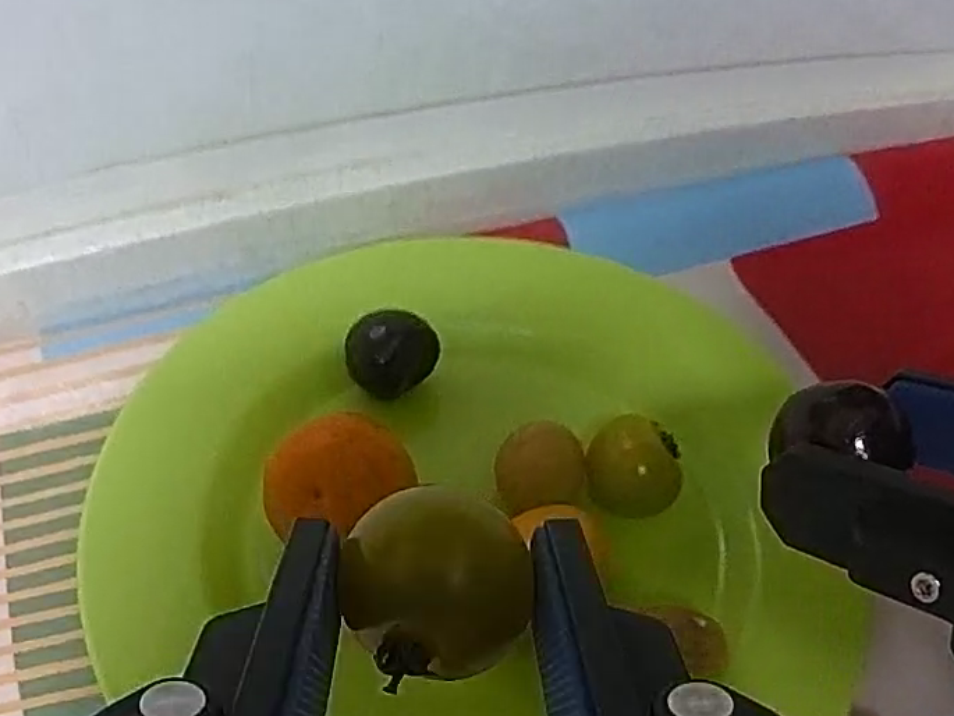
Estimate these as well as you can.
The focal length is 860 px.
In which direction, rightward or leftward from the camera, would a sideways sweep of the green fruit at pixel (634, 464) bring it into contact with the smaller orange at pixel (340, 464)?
leftward
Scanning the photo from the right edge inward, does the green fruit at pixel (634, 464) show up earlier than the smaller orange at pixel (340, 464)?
yes
